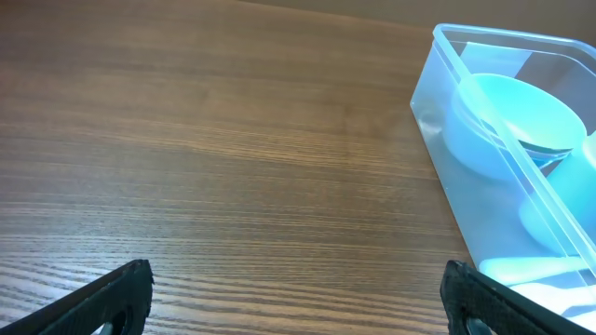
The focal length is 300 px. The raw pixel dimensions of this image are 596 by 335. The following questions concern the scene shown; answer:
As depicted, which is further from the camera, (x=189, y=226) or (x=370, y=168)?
(x=370, y=168)

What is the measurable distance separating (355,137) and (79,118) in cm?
28.5

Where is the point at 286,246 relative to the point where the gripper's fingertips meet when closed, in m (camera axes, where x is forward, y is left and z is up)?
(0.143, 0.009, -0.028)

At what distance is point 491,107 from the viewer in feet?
0.732

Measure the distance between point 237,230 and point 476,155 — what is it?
0.654 ft

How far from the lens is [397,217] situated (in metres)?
0.270

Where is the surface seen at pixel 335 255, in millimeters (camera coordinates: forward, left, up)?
(238, -29, -69)

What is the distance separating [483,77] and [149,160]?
0.358 metres

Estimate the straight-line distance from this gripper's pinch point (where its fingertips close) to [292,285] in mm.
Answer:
133

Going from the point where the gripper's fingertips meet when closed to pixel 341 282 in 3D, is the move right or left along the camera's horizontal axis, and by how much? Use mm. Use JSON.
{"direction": "right", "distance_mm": 33}

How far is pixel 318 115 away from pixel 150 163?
0.606 feet

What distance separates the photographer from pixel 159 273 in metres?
0.212

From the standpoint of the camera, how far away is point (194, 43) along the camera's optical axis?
424 mm

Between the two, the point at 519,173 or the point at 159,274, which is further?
the point at 159,274

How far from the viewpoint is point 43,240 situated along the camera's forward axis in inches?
8.54

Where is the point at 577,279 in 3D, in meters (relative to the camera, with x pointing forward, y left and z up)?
(0.150, -0.140, -0.056)

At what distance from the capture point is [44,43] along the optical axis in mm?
380

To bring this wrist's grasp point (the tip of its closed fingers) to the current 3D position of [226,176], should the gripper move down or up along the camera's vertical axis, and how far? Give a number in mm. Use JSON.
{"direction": "up", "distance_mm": 26}

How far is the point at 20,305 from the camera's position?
0.618 ft

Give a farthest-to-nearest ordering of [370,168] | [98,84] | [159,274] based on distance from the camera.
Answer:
[98,84] > [370,168] > [159,274]

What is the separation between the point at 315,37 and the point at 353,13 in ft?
0.448

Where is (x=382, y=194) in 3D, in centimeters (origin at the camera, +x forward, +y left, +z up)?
(28.5, -7.9, -2.5)

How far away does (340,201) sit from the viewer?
0.898ft

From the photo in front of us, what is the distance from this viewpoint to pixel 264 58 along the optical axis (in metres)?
0.421

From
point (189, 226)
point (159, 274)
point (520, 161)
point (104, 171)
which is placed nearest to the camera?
point (520, 161)

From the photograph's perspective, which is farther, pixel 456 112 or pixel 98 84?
pixel 98 84
